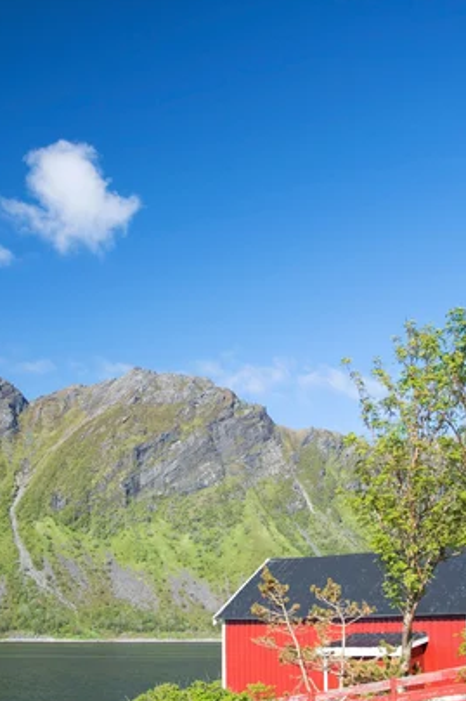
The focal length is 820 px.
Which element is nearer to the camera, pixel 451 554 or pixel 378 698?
pixel 378 698

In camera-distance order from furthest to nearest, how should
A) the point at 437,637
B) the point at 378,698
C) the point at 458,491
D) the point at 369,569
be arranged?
1. the point at 369,569
2. the point at 437,637
3. the point at 458,491
4. the point at 378,698

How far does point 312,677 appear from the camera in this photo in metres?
32.0

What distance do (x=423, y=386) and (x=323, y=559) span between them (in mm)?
18121

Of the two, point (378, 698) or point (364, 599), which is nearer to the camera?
point (378, 698)

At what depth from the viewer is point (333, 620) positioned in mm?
32885

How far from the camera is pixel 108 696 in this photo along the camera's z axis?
6384 cm

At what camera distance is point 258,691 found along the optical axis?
25.3 meters

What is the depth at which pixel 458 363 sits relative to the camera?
21.5 meters

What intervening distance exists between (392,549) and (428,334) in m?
6.89

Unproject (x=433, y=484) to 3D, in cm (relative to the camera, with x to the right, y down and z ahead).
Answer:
(627, 421, 2542)

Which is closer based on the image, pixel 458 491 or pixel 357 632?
pixel 458 491

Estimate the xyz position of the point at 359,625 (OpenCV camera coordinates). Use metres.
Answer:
(5.10, 11.06, 32.31)

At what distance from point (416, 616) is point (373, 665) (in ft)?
20.4

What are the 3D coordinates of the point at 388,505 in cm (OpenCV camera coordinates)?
(498, 497, 2593)

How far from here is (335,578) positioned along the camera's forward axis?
3615 centimetres

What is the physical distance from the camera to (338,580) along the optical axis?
35.8 metres

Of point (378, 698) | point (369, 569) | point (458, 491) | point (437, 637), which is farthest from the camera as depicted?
point (369, 569)

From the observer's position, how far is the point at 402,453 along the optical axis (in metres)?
25.7

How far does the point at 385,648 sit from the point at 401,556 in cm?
324

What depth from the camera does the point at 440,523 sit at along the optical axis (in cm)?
2541

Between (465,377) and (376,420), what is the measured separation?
5814 millimetres
